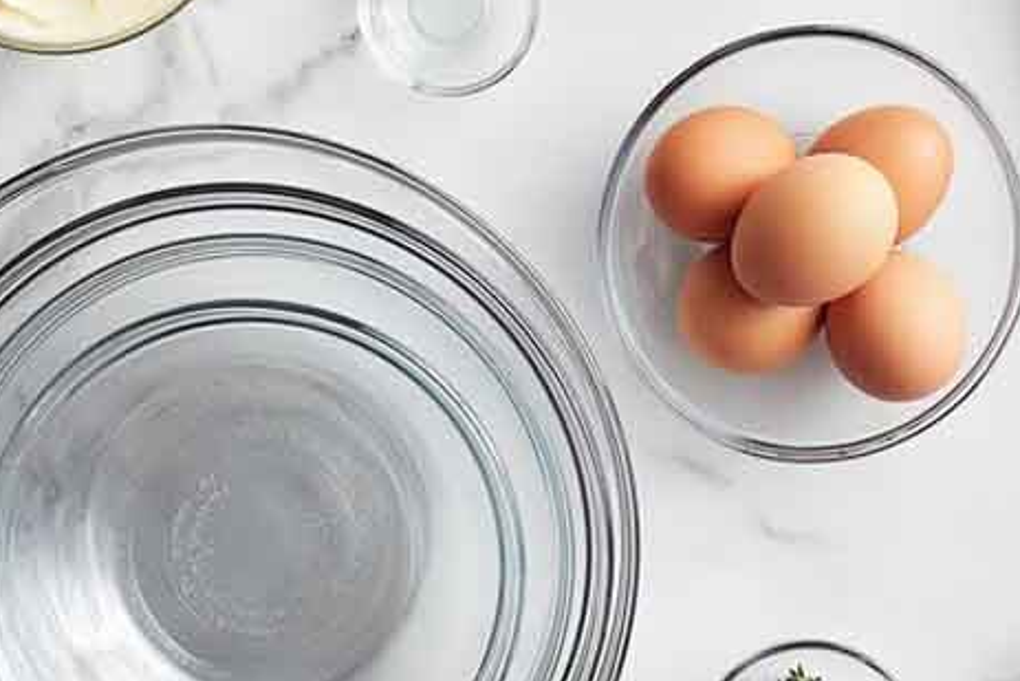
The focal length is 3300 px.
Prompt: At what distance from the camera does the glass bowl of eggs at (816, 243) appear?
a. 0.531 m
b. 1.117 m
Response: b

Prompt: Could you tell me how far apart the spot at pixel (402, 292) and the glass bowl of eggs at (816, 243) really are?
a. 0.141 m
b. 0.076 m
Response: a

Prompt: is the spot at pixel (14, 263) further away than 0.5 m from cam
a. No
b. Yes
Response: b

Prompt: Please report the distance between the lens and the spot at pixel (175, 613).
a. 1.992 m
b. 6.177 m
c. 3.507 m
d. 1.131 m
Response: d

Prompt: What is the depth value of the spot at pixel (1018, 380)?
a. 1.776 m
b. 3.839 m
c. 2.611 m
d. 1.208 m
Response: d

